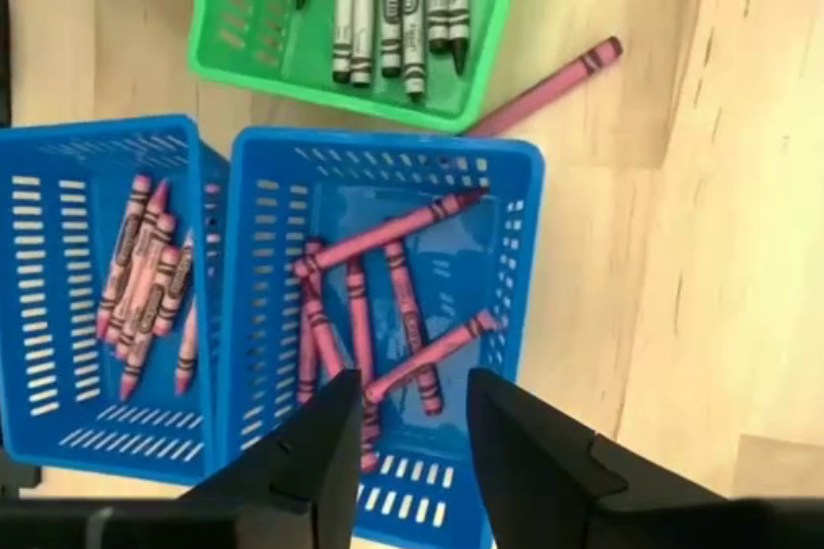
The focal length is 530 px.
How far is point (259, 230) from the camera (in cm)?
21.4
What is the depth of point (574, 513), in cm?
6.4
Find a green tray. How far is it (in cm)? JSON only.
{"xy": [259, 41], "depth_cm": 22.8}
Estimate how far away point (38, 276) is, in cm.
25.5
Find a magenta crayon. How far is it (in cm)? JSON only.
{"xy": [598, 57], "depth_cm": 20.7}
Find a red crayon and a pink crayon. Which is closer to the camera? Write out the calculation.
Red crayon: at (142, 184), depth ≈ 26.3 cm
Pink crayon: at (447, 206), depth ≈ 21.9 cm
Compare the depths: 21.9 < 26.3
Closer to the camera: pink crayon
